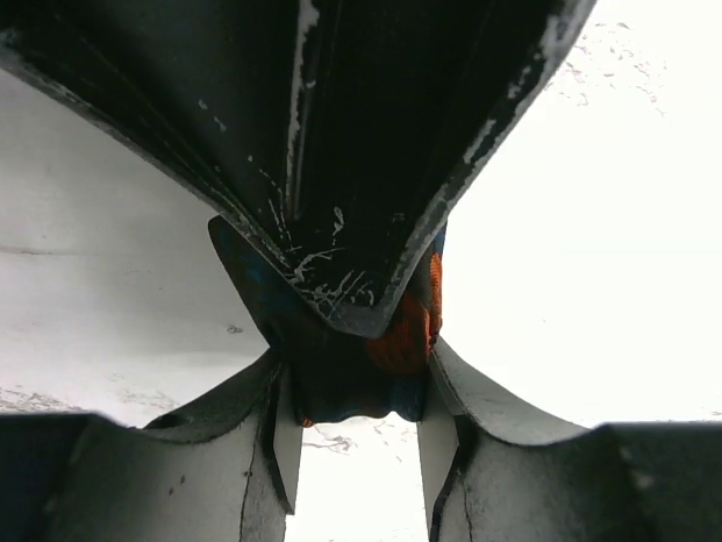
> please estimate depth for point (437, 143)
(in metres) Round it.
approximately 0.07 m
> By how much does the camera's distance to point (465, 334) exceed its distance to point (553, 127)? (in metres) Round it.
approximately 0.03 m
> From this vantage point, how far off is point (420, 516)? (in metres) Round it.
approximately 0.21 m
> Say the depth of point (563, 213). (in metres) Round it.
approximately 0.15 m
